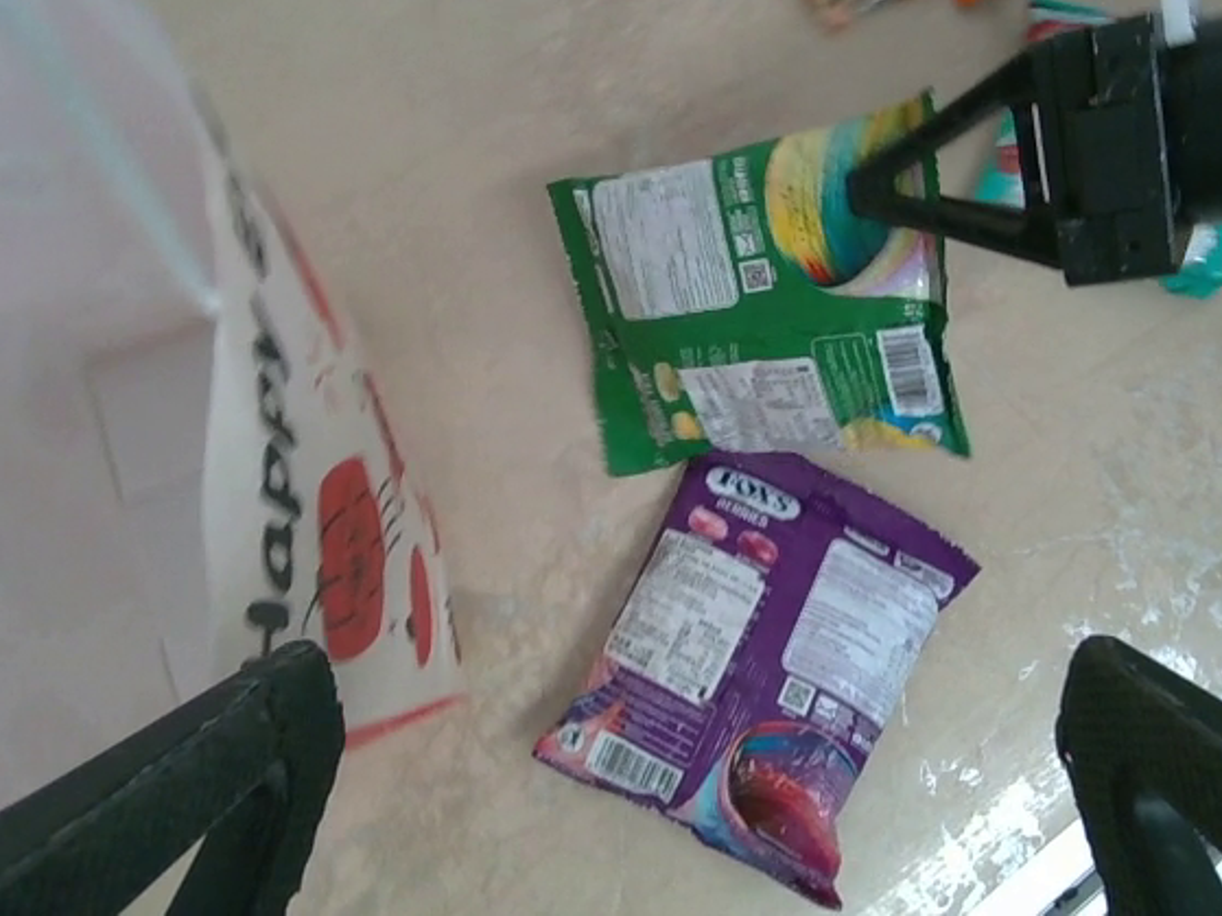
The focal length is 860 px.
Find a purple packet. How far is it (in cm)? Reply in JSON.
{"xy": [735, 702], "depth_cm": 33.1}
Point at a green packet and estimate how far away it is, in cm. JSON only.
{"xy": [761, 320], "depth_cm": 32.6}
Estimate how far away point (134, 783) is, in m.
0.06
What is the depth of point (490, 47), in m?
0.46
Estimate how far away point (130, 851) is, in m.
0.06
